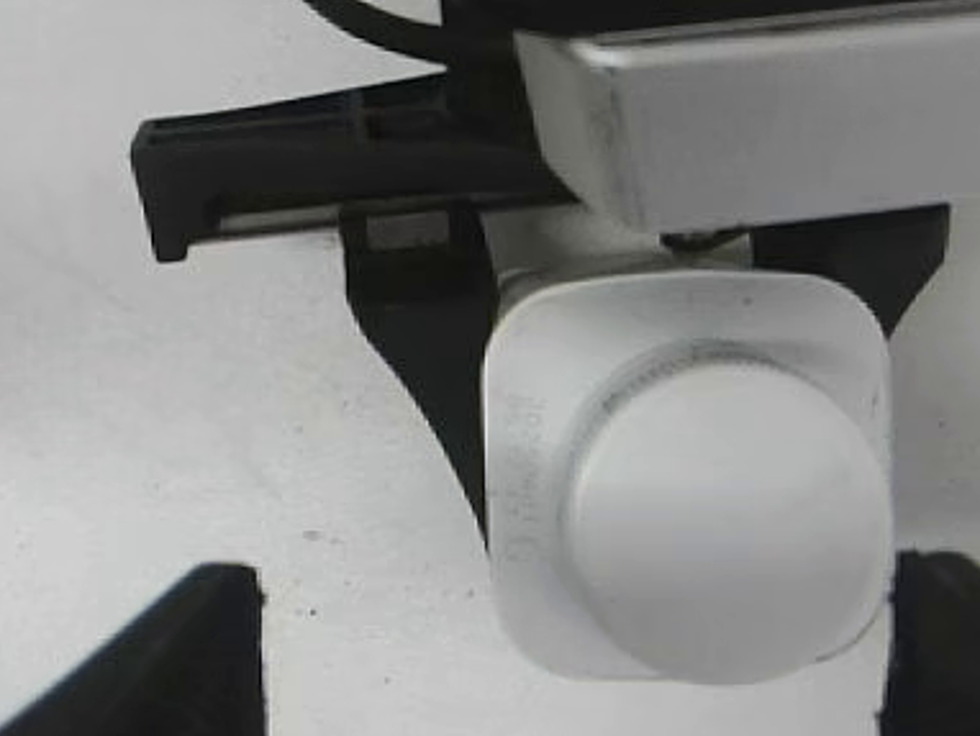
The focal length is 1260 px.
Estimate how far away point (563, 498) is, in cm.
16.3
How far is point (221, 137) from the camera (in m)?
0.195
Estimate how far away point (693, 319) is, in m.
0.180
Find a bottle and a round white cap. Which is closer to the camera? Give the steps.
Bottle: pixel (529, 465), depth ≈ 17.5 cm
Round white cap: pixel (724, 516), depth ≈ 15.4 cm
Depths: 15.4 < 17.5
Answer: round white cap
